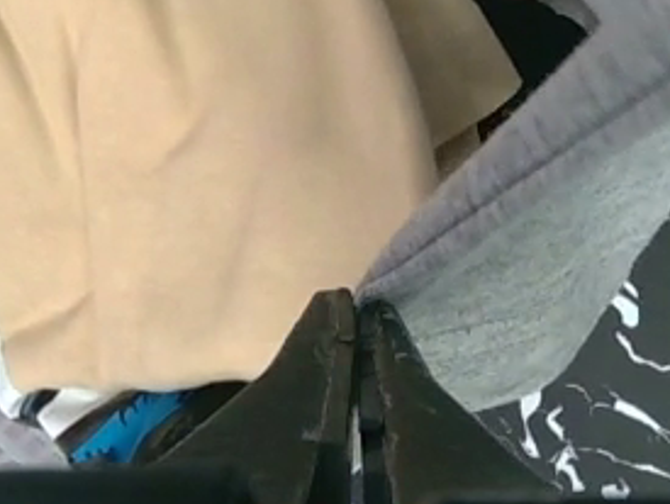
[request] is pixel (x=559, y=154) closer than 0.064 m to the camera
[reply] no
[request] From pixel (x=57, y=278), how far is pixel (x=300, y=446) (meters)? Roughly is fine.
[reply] 0.23
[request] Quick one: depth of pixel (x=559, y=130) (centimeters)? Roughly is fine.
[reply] 12
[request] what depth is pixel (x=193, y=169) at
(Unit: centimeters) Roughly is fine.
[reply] 24
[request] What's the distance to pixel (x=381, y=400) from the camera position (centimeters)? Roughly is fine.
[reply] 10
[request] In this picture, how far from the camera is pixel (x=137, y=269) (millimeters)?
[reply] 262
